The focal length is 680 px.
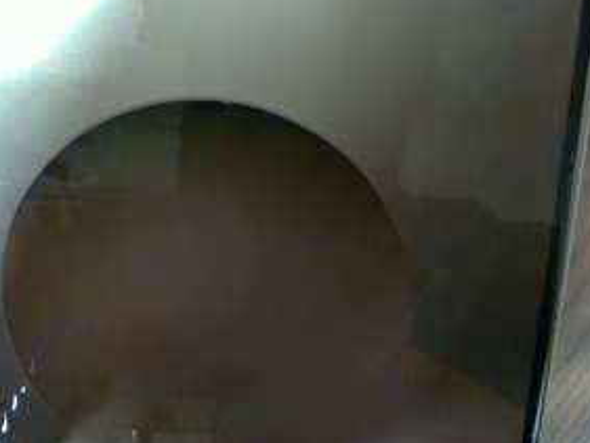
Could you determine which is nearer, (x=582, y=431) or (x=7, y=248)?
(x=7, y=248)

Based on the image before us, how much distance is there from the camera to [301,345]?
80mm

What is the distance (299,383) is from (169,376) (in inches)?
0.62

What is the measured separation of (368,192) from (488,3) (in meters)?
0.022

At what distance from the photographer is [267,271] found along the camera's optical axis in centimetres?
7.7

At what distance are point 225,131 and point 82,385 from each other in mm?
35

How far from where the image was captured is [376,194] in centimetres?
7.5

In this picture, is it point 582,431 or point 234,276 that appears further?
point 582,431

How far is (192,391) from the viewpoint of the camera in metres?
0.081

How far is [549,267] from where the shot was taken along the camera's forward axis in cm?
7.8

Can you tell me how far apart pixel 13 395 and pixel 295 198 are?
0.042 meters

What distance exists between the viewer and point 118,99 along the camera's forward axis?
7.1 cm

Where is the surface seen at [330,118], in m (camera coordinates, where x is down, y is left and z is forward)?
(-0.011, -0.003, 0.072)

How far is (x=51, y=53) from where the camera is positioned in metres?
0.070

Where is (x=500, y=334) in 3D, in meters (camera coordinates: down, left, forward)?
(0.013, -0.024, 0.080)

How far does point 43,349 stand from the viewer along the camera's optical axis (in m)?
0.079

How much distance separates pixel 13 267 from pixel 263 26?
38mm

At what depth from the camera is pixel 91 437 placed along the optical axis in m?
0.082

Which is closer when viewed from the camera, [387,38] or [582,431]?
[387,38]

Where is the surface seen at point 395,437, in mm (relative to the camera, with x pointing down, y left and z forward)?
(27, -12, 84)

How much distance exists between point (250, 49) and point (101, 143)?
0.061ft
